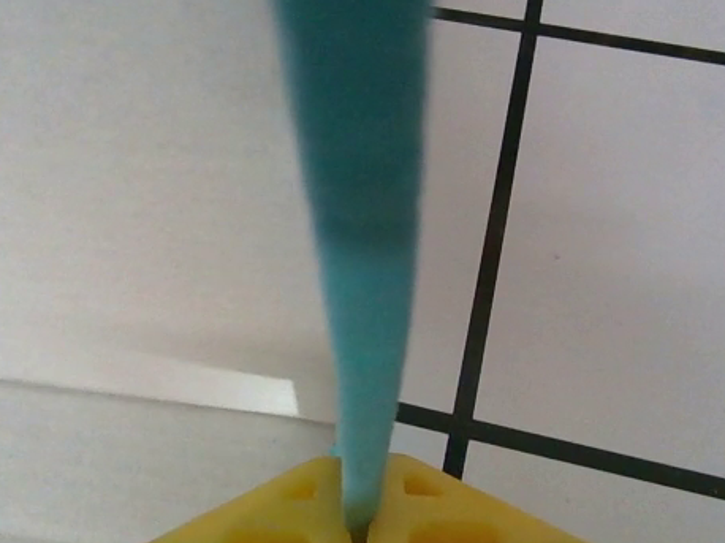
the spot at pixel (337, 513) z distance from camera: 2.9 inches
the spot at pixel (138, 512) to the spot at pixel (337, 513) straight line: 2.5 inches
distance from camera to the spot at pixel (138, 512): 4.7 inches
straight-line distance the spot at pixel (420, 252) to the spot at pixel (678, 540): 2.9 inches
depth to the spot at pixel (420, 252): 5.4 inches
